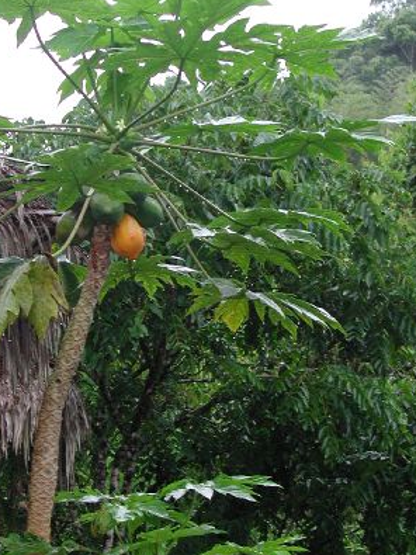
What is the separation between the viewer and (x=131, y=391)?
5450 millimetres

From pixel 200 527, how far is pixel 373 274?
2967 millimetres

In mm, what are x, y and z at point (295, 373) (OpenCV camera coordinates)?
(426, 464, 5177)

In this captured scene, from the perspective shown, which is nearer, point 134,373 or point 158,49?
point 158,49

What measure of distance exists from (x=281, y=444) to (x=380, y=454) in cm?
55

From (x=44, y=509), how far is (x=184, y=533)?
29 centimetres

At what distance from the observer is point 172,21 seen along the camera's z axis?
6.16ft

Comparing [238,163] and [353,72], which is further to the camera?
[353,72]

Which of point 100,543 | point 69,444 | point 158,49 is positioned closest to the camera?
point 158,49

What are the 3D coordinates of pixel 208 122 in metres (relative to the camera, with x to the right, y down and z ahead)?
(0.00, -0.31, 2.10)

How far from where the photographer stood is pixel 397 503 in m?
5.59

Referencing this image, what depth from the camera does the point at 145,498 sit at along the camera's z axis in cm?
215

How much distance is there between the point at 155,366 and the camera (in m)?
5.27

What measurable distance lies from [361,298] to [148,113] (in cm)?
310

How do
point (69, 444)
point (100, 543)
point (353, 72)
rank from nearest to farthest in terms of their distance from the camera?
point (69, 444)
point (100, 543)
point (353, 72)

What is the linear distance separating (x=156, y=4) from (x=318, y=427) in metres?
3.49

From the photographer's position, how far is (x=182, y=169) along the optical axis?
4698 millimetres

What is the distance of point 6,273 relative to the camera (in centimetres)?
210

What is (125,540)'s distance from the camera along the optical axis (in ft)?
8.01

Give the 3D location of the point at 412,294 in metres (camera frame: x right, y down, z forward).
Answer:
(0.95, 0.08, 4.99)

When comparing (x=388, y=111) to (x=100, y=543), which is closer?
(x=100, y=543)

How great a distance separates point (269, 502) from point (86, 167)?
3.93 metres

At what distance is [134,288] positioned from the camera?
472cm
